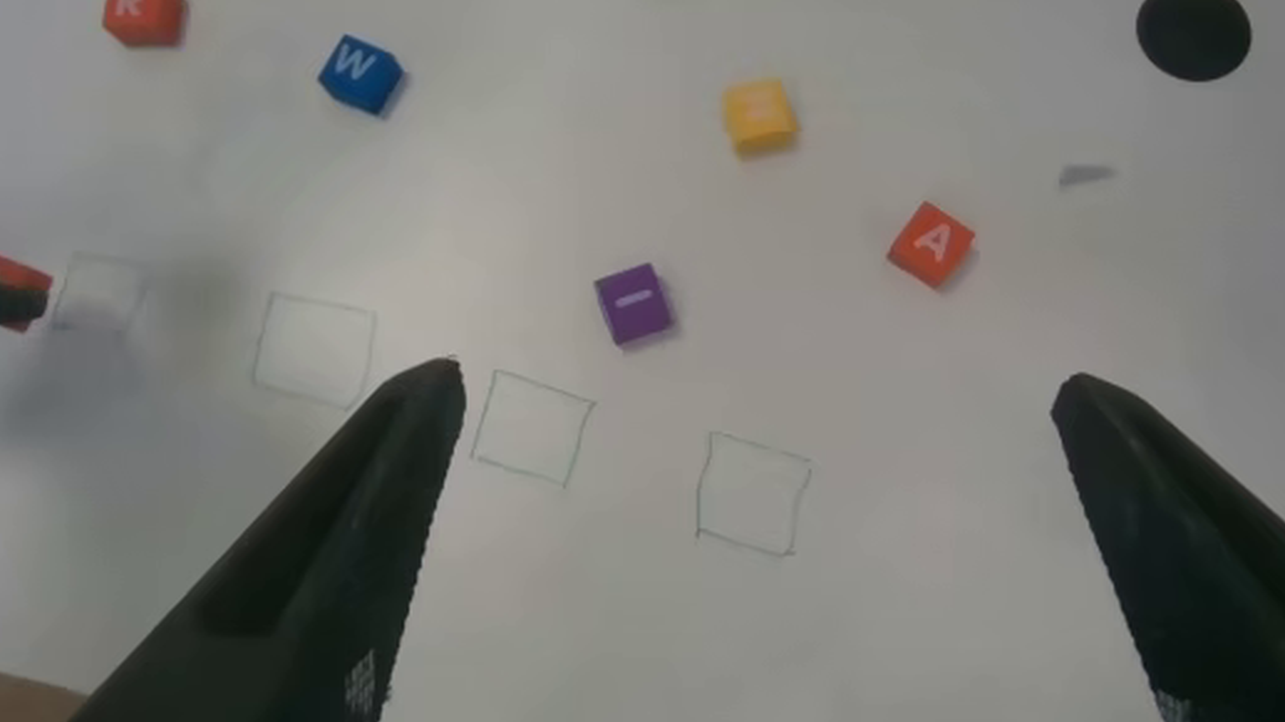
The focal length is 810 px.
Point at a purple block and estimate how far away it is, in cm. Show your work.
Position in the image: (633, 298)
Edge pixels: (623, 271), (644, 335)
Span in pixels = √((644 - 623)² + (335 - 271)²) = 67 px
Real span ≈ 3.2 cm
Depth = focal length · real span / span in pixels = 810 · 3.2 / 67 = 38.7 cm
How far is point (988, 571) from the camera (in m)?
0.38
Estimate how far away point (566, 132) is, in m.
0.42
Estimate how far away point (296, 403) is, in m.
0.40
